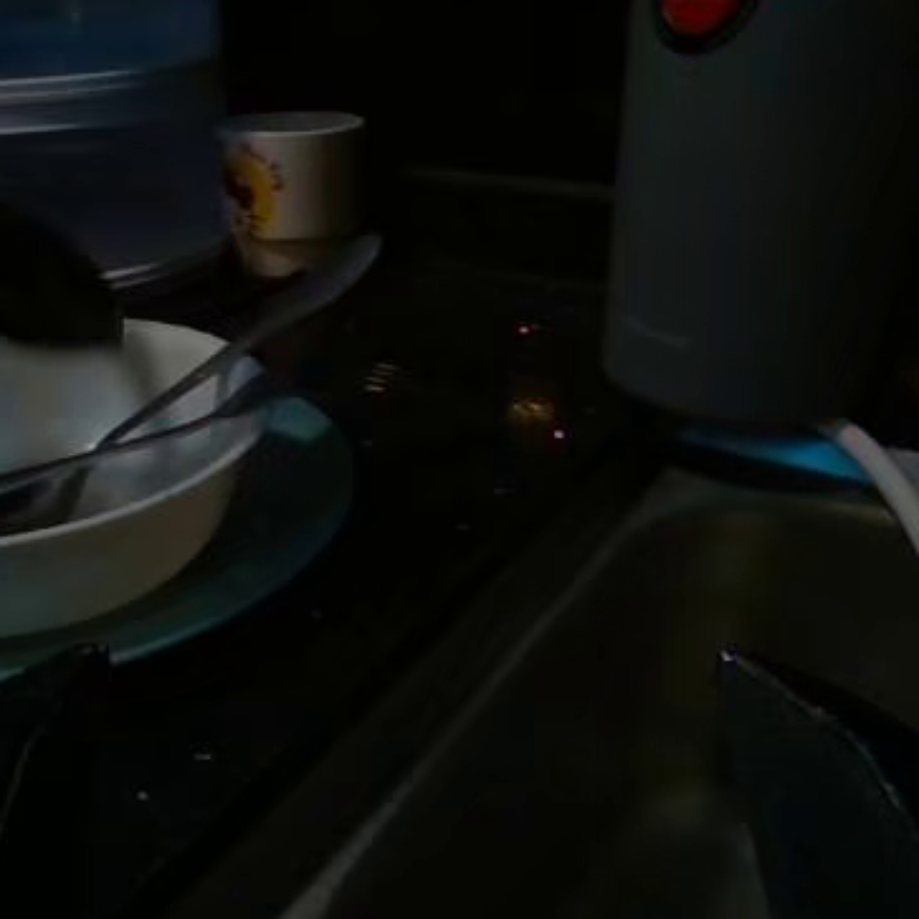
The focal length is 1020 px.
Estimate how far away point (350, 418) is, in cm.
41.4
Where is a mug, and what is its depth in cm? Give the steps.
Pixel: (287, 186)
Endpoints: (228, 198), (362, 189)
Apparent size = √((362 - 228)² + (198 - 189)²) = 134 px
Real size ≈ 7.6 cm
Distance = focal length · real size / apparent size = 1020 · 7.6 / 134 = 57.9 cm
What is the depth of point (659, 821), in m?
0.458
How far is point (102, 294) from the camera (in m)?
0.316
